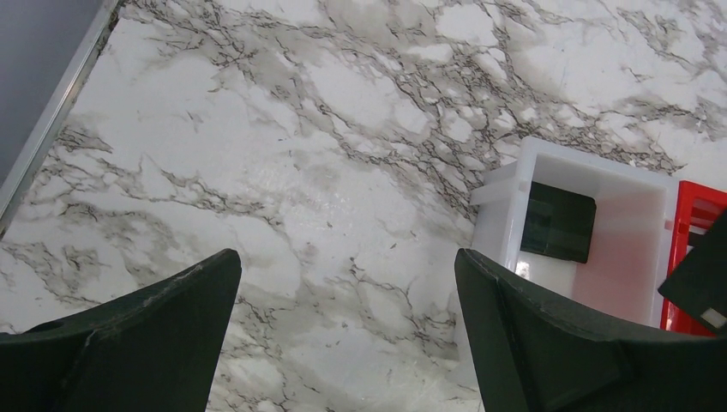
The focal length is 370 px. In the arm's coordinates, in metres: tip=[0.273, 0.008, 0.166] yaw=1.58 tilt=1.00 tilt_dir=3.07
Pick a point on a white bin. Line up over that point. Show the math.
White bin: at (614, 282)
Spot straight below the gripper: (330, 256)
Error right in the picture ≈ 0.216 m
Error up in the picture ≈ -0.020 m
Picture right, in the arm's axes = (cos(yaw), sin(yaw)) = (cos(1.58), sin(1.58)) = (-0.009, 1.000)
Picture up, in the arm's axes = (-sin(yaw), cos(yaw)) = (-1.000, -0.009)
Move = error right × picture right + error up × picture up = 0.216 × (-0.009, 1.000) + (-0.020) × (-1.000, -0.009) = (0.018, 0.216) m
New position = tip + move = (0.273, 0.008) + (0.018, 0.216) = (0.291, 0.224) m
Length of the move = √(0.018² + 0.216²) = 0.217 m
Lined up already (within 0.02 m)? 0.217 ≥ 0.02, so no
